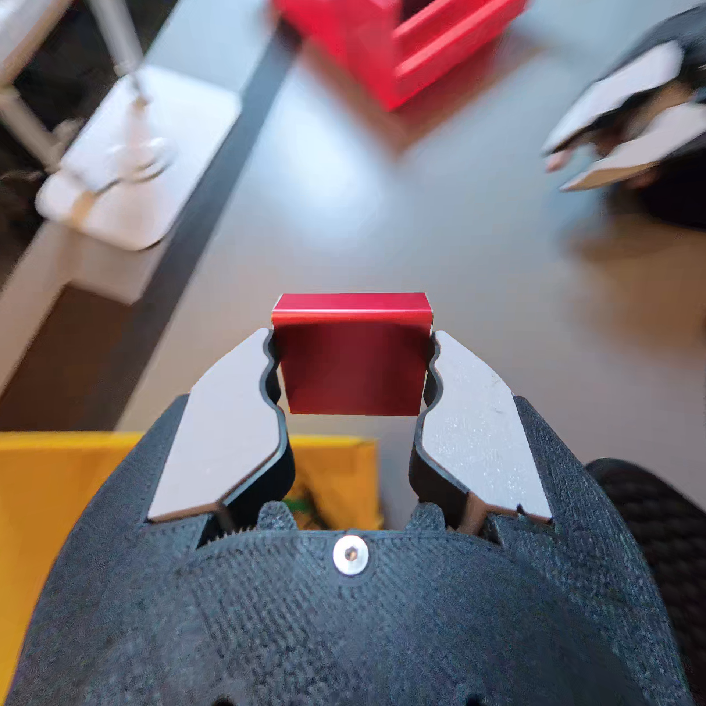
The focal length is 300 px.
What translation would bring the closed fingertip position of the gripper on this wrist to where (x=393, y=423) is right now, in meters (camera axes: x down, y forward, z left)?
(0.079, 0.149, -0.041)

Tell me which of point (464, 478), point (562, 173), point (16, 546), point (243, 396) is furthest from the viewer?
point (562, 173)

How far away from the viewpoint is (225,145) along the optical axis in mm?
363

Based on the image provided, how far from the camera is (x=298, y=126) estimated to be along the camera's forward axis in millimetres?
364

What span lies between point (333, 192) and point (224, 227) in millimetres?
133

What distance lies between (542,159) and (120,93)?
525mm

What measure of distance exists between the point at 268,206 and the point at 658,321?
0.435 m

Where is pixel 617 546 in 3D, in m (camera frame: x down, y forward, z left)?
(0.036, 0.055, -0.049)

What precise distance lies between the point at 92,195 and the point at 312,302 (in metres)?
0.403

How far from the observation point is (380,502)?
0.280 meters

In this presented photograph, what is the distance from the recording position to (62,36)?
133.7cm

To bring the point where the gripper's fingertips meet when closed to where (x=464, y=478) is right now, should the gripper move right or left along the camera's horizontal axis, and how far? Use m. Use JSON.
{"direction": "right", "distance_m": 0.025}

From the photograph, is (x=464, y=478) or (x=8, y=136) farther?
(x=8, y=136)

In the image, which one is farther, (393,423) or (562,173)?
(562,173)

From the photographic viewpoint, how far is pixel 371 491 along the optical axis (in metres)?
0.234

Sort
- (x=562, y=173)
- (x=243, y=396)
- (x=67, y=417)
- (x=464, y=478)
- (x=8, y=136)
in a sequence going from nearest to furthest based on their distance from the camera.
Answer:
(x=464, y=478)
(x=243, y=396)
(x=67, y=417)
(x=562, y=173)
(x=8, y=136)

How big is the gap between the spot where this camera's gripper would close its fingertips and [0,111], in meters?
0.352

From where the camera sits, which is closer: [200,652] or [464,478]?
[200,652]

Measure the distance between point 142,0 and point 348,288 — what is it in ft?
6.972

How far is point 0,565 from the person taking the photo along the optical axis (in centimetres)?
22.4

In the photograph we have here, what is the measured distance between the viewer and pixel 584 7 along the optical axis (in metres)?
0.380

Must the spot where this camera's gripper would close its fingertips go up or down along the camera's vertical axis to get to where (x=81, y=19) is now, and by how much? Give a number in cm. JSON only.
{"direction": "up", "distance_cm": 151.6}

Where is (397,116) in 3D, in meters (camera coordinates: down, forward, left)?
(-0.288, 0.361, -0.054)

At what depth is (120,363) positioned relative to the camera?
315 mm

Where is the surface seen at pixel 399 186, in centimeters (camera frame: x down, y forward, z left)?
(-19.3, 34.3, -5.4)

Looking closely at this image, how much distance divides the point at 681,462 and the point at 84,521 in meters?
0.425

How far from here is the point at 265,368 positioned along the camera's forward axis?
0.100m
